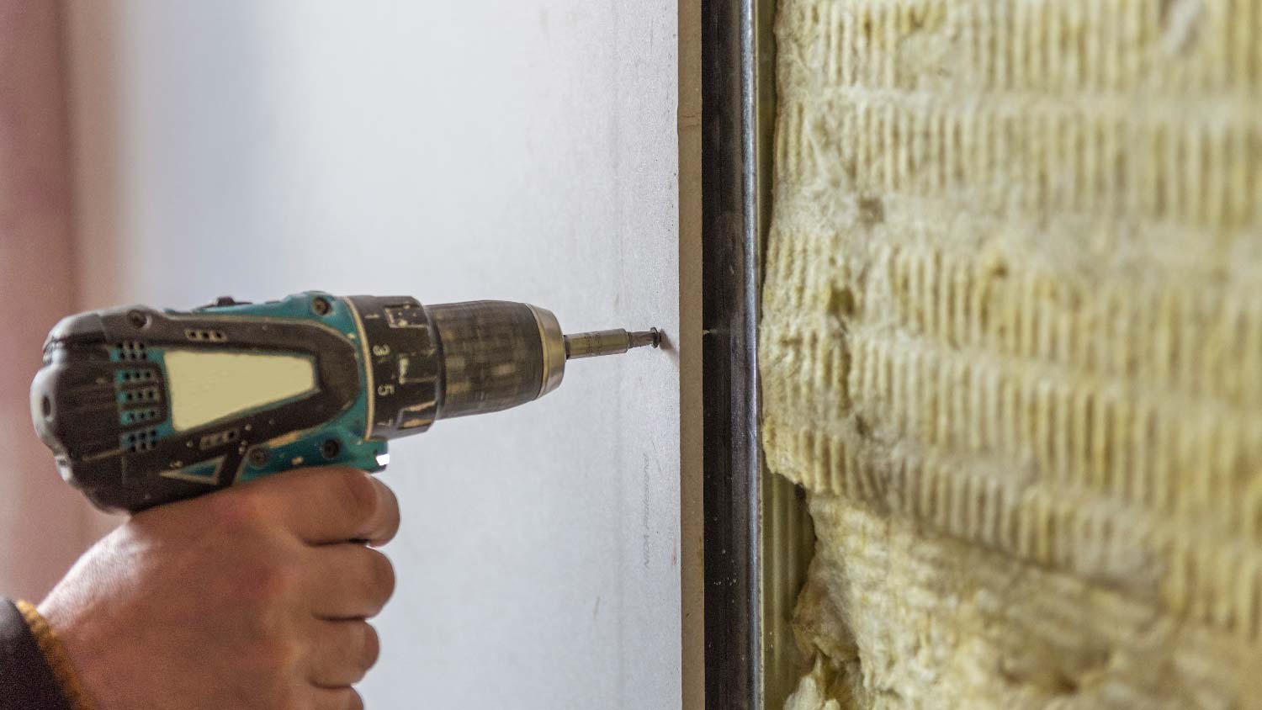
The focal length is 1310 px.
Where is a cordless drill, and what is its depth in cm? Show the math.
Location: (283, 387)
Opposite edges: (35, 417), (656, 332)
Size in pixels = √((656 − 35)² + (417 − 332)²) = 627 px
Actual size ≈ 23.0 cm
Distance = focal length × actual size ÷ size in pixels = 1310 × 23.0 ÷ 627 = 48.1 cm
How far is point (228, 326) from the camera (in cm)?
47.4
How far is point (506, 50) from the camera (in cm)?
65.6
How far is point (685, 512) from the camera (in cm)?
54.8
